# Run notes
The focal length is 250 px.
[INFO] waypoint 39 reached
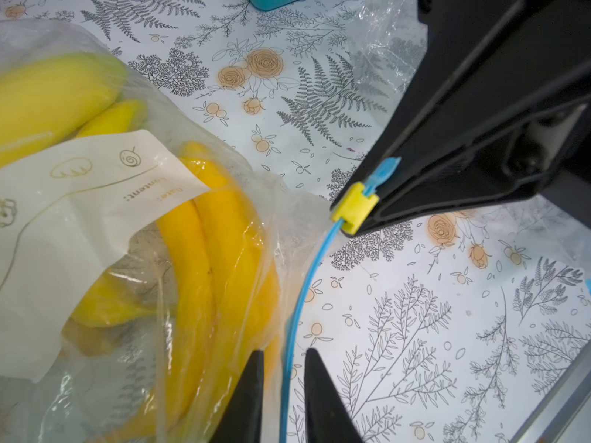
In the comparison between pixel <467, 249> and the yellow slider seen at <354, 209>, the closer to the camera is the yellow slider seen at <354, 209>.
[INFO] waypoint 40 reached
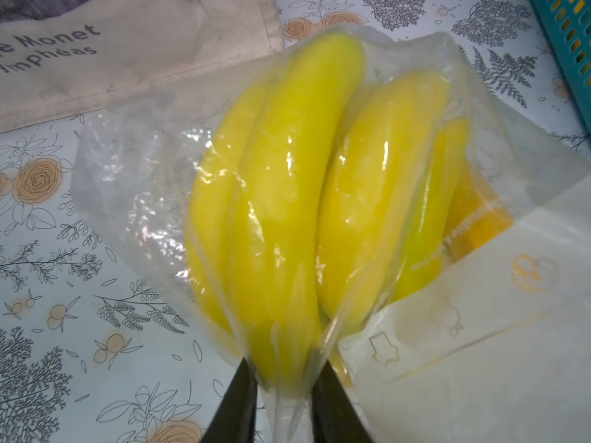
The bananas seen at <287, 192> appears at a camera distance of 7.6 cm.
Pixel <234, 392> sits 7.1 cm from the camera.
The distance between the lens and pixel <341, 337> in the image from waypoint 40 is 8.6 cm.
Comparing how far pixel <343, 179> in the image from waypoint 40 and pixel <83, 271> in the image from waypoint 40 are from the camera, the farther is pixel <83, 271> in the image from waypoint 40.
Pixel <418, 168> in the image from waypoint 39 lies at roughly 8.5 cm from the camera.
